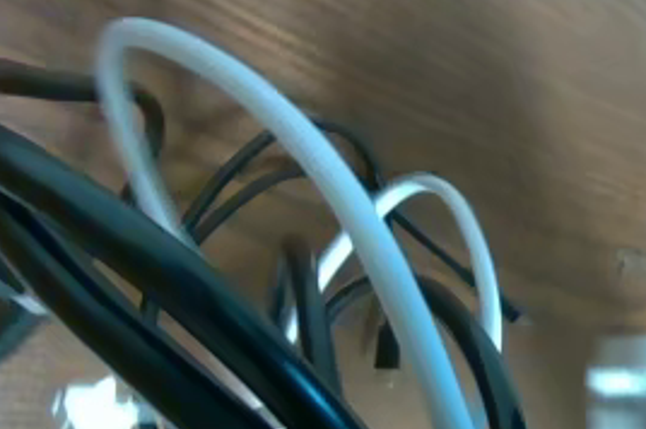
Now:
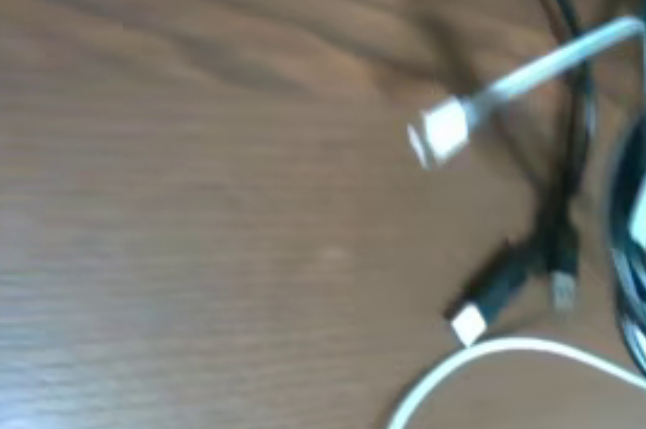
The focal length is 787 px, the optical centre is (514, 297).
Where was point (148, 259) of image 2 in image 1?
[3, 403]
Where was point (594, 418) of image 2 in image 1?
out of view
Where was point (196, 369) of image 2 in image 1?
out of view
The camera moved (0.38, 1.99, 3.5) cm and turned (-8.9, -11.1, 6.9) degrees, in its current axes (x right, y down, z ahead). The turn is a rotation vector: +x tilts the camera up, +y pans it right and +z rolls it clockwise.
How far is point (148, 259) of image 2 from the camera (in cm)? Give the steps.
In image 1: (3, 403)
Lens distortion: too large to triangulate
Depth ≈ 22.9 cm
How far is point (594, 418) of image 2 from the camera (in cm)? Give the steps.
In image 1: out of view, so can't triangulate
Depth ≈ 36.1 cm
